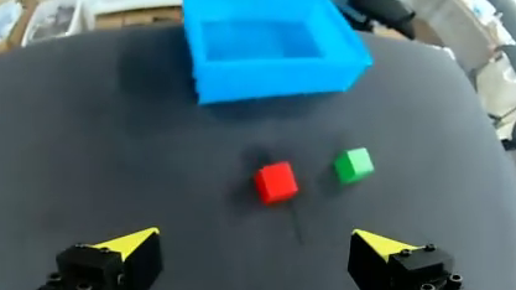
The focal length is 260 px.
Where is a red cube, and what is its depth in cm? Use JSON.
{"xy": [275, 181], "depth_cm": 24.6}
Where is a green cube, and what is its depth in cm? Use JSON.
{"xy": [352, 165], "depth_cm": 28.0}
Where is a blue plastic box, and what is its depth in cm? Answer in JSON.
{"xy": [264, 39], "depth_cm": 38.0}
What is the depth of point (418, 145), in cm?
36.9
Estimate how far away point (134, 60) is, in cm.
30.6
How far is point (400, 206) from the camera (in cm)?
30.3
